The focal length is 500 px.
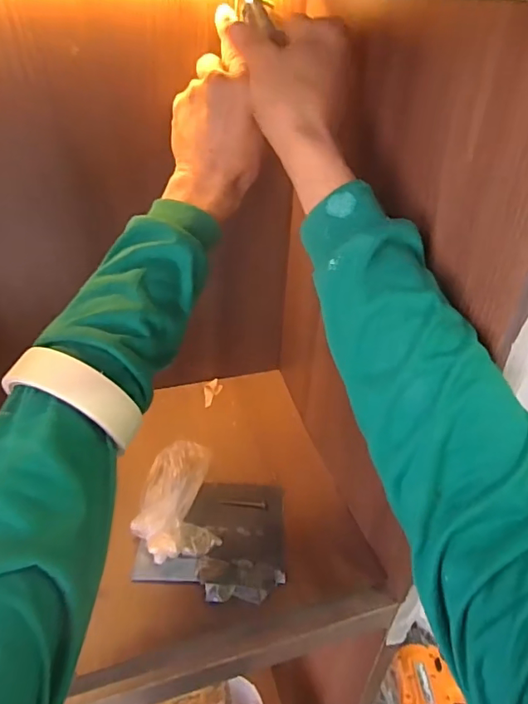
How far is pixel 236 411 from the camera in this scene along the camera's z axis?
2.047 feet

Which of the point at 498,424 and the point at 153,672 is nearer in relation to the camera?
the point at 498,424

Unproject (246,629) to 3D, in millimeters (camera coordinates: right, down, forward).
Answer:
(-14, 233, 418)

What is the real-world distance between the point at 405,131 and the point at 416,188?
0.04m

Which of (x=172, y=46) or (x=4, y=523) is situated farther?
(x=172, y=46)

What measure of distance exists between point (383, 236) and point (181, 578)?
1.120 ft

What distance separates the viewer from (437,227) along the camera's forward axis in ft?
1.03

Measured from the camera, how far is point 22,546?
0.25m

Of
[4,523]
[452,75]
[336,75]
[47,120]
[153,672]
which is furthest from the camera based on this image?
[47,120]

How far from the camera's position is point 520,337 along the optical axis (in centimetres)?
27.4

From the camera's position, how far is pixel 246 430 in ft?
1.98

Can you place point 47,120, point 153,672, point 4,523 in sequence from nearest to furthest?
point 4,523, point 153,672, point 47,120

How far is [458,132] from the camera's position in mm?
284

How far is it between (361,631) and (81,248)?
443mm

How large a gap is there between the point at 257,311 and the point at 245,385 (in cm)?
10.7

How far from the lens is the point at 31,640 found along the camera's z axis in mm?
229

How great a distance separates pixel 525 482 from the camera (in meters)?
0.24

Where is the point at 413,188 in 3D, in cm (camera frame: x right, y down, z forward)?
(9.9, -10.8, 33.1)

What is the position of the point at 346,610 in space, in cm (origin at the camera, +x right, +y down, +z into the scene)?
(7.1, 22.3, 43.0)

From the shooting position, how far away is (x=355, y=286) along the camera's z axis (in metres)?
0.29

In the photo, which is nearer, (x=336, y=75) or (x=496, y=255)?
(x=496, y=255)

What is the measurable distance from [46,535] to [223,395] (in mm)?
392

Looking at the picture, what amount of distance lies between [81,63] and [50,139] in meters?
0.07
